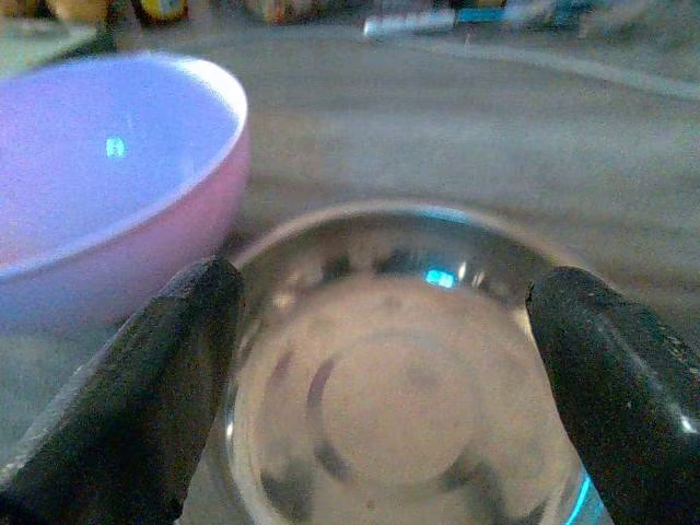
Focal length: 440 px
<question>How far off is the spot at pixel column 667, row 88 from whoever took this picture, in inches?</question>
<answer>Maybe 10.1 in.</answer>
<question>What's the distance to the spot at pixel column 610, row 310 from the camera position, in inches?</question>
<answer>About 2.9 in from the camera.</answer>
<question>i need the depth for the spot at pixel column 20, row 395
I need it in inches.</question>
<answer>It's 5.5 in away.</answer>
